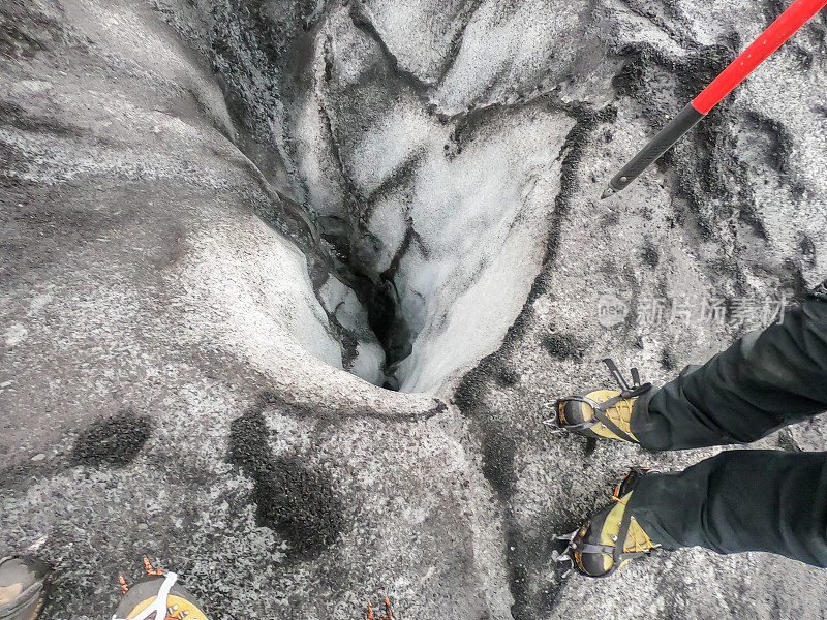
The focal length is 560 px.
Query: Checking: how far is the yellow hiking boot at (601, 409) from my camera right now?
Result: ~115.5 centimetres
